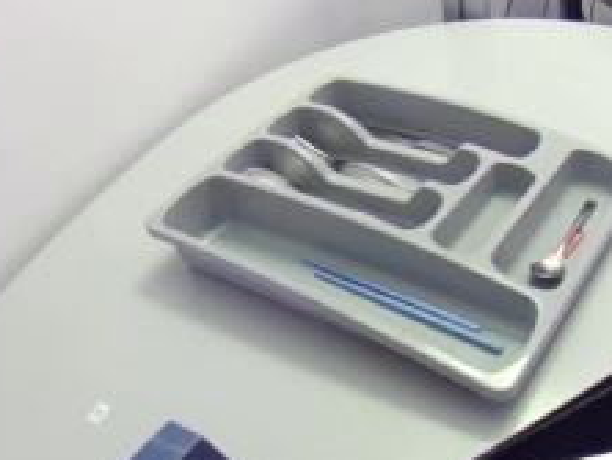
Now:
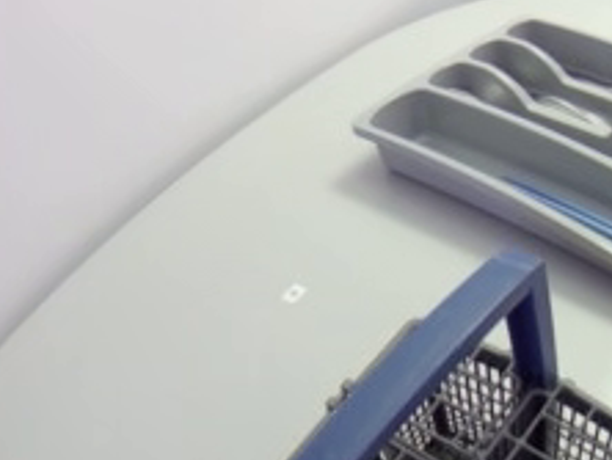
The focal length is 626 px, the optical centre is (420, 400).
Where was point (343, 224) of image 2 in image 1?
[145, 331]
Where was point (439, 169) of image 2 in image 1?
[226, 266]
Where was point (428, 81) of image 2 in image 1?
[223, 166]
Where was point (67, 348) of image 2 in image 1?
out of view
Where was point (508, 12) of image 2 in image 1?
[317, 72]
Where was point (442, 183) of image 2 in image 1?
[236, 277]
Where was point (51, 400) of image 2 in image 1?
out of view
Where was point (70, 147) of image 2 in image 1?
out of view
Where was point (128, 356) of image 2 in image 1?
out of view
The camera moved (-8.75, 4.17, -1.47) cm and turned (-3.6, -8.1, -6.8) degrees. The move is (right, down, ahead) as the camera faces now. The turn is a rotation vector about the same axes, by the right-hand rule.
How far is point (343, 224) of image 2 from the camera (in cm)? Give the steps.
Match in image 1: (145, 331)
Lens distortion: too large to triangulate
Estimated depth ≈ 54.8 cm
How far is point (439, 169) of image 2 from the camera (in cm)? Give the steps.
Match in image 1: (226, 266)
Lens distortion: too large to triangulate
Estimated depth ≈ 49.6 cm
